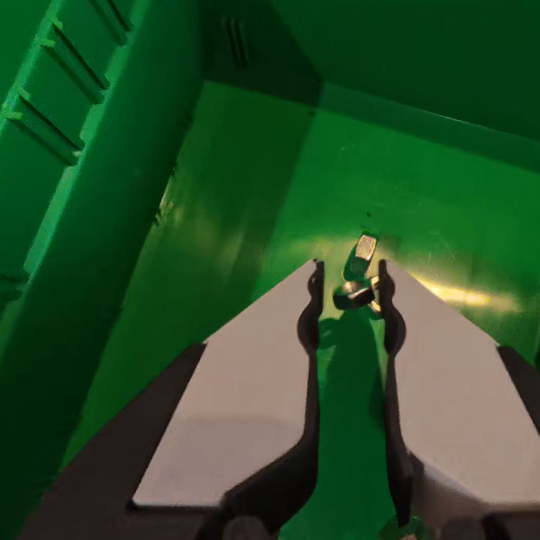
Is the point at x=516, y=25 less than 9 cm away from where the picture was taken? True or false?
false
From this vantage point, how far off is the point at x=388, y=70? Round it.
19 cm
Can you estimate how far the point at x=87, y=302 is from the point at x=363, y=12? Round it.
15 cm
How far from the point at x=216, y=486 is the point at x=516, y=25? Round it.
17 cm
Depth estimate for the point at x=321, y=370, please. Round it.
18 cm
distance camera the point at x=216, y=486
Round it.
7 cm
